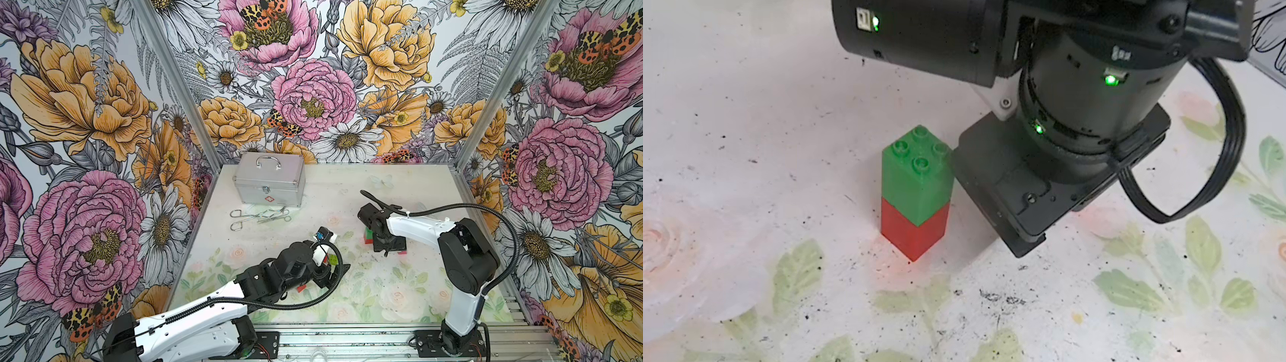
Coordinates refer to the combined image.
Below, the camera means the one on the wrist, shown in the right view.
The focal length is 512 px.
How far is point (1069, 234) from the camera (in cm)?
37.9
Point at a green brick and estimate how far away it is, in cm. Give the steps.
Position in the image: (915, 168)
Edges: (889, 146), (946, 203)
Size in the image = √((946 - 889)² + (203 - 146)²) = 81 px
True size ≈ 4.6 cm
Depth = focal length · true size / size in the image = 512 · 4.6 / 81 = 29.1 cm
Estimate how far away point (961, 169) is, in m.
0.282
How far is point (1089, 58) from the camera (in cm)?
17.9
